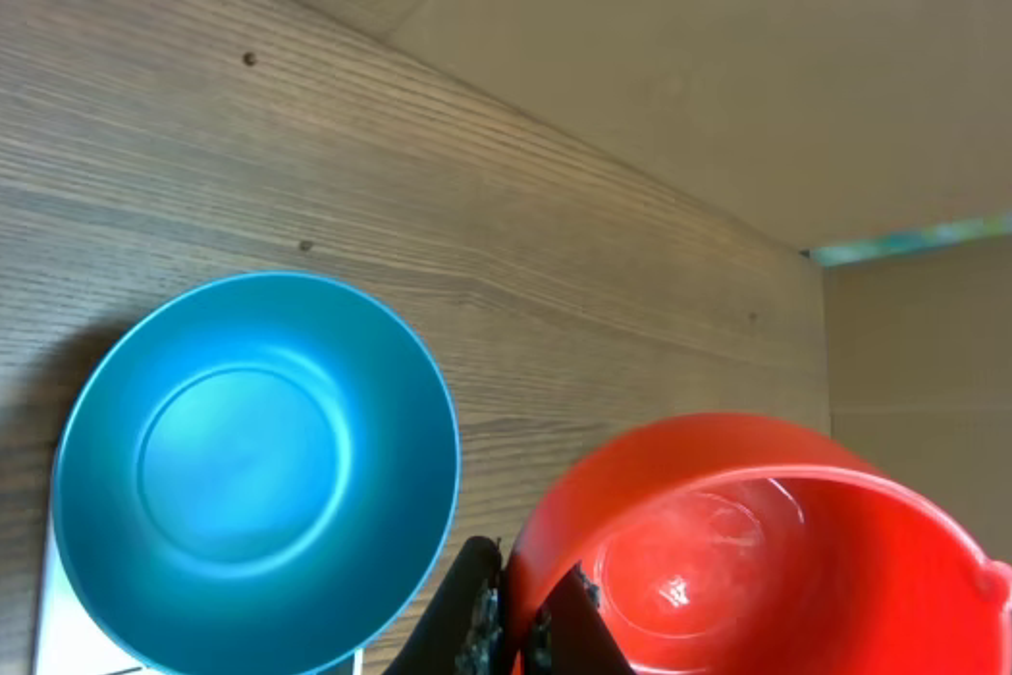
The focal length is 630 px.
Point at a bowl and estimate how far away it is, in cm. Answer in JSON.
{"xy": [257, 465], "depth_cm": 31.1}
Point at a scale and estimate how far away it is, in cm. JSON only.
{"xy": [81, 664], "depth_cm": 26.8}
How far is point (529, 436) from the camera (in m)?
0.489
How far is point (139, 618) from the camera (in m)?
0.239
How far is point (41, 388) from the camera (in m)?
0.285
